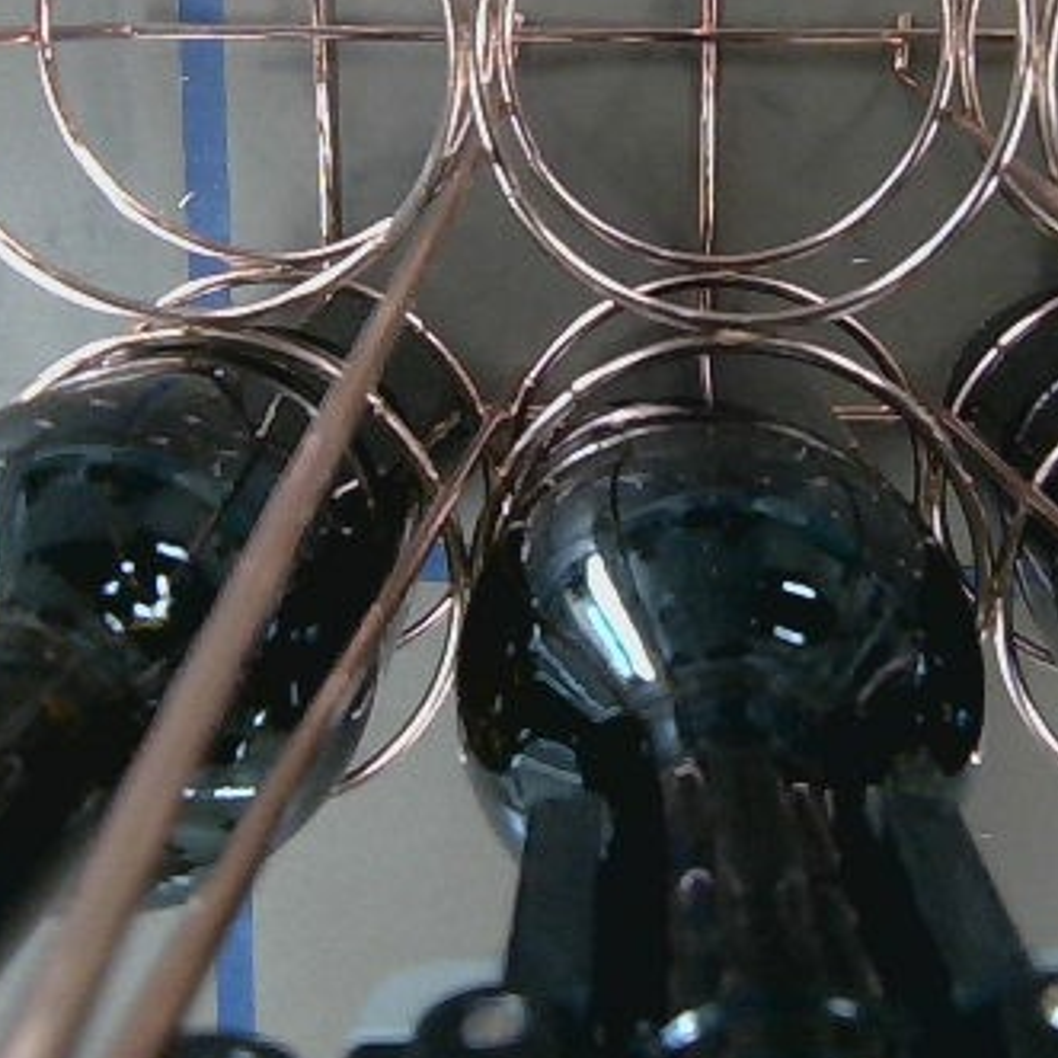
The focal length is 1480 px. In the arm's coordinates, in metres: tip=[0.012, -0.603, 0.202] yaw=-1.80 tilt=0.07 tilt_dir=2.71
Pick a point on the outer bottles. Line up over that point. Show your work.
Outer bottles: at (81, 596)
Spot straight below the gripper: (694, 450)
Offset right in the picture ≈ -0.077 m
Offset up in the picture ≈ 0.027 m, ignoring height (the point only appears below the landing spot because of the viewpoint)
Picture right, in the arm's axes = (cos(yaw), sin(yaw)) = (cos(-1.80), sin(-1.80)) = (-0.227, -0.974)
Picture up, in the arm's axes = (-sin(yaw), cos(yaw)) = (0.974, -0.227)
Move = offset right × picture right + offset up × picture up = -0.077 × (-0.227, -0.974) + 0.027 × (0.974, -0.227) = (0.044, 0.069) m
Goal = tip + move = (0.012, -0.603) + (0.044, 0.069) = (0.056, -0.534) m
Length of the move = √(0.044² + 0.069²) = 0.082 m
Lined up before moving (within 0.02 m)? 0.082 ≥ 0.02, so no
